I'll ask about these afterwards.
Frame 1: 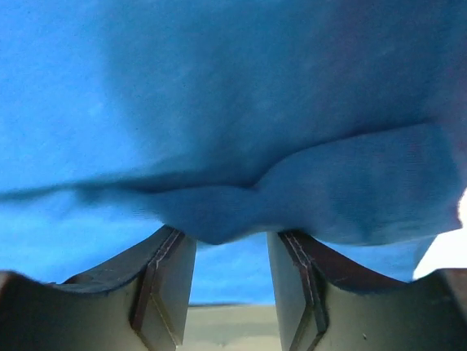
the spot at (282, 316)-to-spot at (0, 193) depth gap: 3 centimetres
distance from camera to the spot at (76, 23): 8 centimetres
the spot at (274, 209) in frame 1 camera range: 12 centimetres
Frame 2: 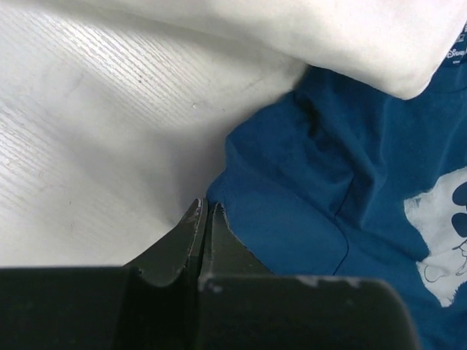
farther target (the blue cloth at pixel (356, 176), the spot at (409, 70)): the blue cloth at pixel (356, 176)
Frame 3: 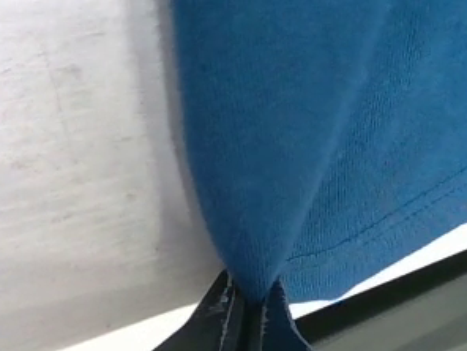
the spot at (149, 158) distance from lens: 11 centimetres
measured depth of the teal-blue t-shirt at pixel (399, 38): 12 centimetres
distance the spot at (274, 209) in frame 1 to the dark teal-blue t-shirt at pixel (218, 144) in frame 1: 3 centimetres
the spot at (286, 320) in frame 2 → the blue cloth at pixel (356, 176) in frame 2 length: 26 centimetres
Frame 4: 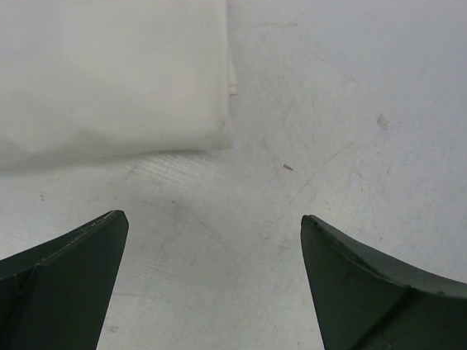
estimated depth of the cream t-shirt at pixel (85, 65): 20 centimetres
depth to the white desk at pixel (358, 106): 37 centimetres
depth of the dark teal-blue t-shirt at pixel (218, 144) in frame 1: 11 centimetres
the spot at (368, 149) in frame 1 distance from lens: 10 centimetres
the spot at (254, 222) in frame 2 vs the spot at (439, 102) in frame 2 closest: the spot at (254, 222) in frame 2
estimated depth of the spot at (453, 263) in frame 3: 22 centimetres
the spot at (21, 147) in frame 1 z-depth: 12 centimetres
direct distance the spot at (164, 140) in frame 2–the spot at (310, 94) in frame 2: 11 centimetres
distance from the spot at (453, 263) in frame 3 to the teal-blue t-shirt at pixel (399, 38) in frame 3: 13 centimetres
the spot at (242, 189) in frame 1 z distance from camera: 12 centimetres
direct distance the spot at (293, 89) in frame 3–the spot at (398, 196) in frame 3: 6 centimetres
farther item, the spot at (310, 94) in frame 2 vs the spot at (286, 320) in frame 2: the spot at (310, 94) in frame 2
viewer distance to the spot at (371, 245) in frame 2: 31 centimetres
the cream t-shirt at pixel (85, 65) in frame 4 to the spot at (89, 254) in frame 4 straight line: 14 centimetres
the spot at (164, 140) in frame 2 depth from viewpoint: 22 centimetres
